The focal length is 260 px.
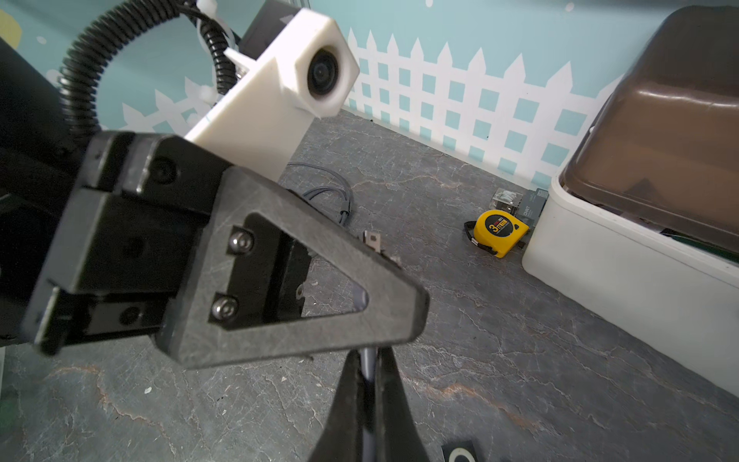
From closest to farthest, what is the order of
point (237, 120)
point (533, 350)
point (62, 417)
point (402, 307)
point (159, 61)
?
point (402, 307)
point (237, 120)
point (533, 350)
point (62, 417)
point (159, 61)

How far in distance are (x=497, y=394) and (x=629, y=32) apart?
383mm

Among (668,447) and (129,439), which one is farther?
(129,439)

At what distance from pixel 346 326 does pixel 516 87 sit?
0.445 meters

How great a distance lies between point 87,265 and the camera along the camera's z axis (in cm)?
7.0

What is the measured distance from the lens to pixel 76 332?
0.245 ft

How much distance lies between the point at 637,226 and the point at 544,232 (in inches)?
2.97

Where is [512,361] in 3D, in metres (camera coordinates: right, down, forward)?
(0.156, 0.135, 0.271)

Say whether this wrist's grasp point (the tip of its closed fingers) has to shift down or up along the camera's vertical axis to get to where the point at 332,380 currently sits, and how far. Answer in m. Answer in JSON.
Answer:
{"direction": "down", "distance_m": 0.111}

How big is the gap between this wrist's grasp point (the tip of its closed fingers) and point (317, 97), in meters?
0.109

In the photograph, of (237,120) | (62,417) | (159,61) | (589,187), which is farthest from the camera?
(159,61)

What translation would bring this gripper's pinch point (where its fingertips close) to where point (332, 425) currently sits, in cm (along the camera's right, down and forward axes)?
(-0.8, -0.5, -3.2)

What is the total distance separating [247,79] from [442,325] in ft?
0.966

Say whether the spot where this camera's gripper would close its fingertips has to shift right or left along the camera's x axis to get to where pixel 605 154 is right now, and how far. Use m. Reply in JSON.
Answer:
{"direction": "right", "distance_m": 0.182}

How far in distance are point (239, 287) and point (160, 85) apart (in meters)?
0.620

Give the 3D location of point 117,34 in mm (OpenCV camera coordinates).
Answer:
(-86, -62, 90)

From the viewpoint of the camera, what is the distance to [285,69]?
0.346 feet

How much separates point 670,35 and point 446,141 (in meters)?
0.342

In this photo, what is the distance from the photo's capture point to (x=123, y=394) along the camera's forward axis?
30.8cm

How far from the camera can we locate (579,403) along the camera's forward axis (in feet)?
0.796

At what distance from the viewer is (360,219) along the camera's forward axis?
16.69 inches

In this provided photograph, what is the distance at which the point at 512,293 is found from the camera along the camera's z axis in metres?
0.314

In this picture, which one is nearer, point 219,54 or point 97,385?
point 219,54

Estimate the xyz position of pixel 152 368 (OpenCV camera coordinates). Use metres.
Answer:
(-0.264, 0.169, 0.322)

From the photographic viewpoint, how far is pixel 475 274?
336 millimetres

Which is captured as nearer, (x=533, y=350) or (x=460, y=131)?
(x=533, y=350)

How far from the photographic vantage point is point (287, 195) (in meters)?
0.091
